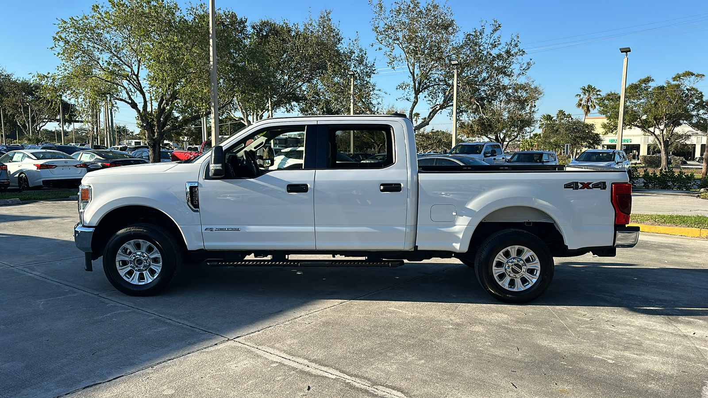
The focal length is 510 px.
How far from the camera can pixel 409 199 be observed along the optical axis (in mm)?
5547

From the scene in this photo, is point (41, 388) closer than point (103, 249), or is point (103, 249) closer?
point (41, 388)

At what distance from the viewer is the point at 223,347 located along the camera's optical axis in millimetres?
4398

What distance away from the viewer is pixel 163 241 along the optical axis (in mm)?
5766

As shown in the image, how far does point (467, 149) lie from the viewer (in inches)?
954

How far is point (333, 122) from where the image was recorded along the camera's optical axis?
5816mm

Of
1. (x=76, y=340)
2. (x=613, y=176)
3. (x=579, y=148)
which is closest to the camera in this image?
(x=76, y=340)

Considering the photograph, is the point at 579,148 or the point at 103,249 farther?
the point at 579,148

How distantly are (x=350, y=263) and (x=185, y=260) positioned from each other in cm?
211

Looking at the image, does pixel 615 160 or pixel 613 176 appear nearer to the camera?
pixel 613 176

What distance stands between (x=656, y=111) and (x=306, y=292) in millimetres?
49693

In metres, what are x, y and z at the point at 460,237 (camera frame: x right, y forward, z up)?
(1.16, 5.60, -0.42)

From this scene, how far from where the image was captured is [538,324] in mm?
5043

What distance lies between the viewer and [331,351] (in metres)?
4.34

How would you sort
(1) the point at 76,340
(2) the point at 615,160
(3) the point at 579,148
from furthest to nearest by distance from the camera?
(3) the point at 579,148
(2) the point at 615,160
(1) the point at 76,340

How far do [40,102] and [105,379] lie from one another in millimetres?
30520

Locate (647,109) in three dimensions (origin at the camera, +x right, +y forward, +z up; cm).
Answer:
(2687, 4706, 821)

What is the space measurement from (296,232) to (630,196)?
140 inches

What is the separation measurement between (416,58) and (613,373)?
25.5 metres

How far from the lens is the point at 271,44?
32.1 metres

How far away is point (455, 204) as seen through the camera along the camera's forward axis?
555cm

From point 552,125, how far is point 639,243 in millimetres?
58727

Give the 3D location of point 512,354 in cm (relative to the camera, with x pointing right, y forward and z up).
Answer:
(132, 429, -130)
